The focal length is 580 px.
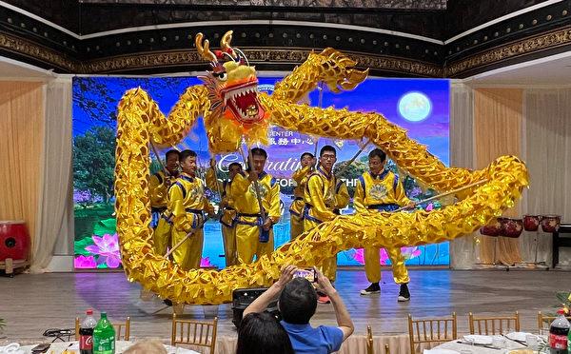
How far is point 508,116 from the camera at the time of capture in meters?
8.21

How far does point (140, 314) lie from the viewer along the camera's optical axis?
527cm

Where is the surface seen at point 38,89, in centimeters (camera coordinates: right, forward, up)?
(-325, 766, 114)

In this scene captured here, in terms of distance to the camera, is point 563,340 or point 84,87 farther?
point 84,87

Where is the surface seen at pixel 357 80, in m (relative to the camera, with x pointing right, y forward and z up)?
(0.74, 6.04, 1.00)

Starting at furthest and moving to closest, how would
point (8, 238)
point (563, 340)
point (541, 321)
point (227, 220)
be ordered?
1. point (8, 238)
2. point (227, 220)
3. point (541, 321)
4. point (563, 340)

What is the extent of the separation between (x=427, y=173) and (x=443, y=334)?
1581mm

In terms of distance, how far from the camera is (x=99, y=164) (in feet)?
25.3

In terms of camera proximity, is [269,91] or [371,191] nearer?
[371,191]

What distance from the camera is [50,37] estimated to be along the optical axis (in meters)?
7.71

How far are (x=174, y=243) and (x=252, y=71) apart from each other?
1813 mm

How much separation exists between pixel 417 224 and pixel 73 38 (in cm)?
583

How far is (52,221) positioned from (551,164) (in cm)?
691

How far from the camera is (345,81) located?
606 centimetres

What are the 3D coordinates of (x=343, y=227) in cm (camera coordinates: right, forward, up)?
(48, 486, -42)

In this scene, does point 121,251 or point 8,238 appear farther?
point 8,238

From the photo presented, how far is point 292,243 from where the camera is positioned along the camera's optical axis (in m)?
4.86

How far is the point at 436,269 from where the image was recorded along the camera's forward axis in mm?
7980

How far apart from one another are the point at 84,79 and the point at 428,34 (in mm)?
4981

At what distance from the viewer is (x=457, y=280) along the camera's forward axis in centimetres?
709

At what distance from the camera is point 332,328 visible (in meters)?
2.19

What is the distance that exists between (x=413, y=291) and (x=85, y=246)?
4.25m

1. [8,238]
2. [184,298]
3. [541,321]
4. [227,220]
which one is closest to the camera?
[541,321]
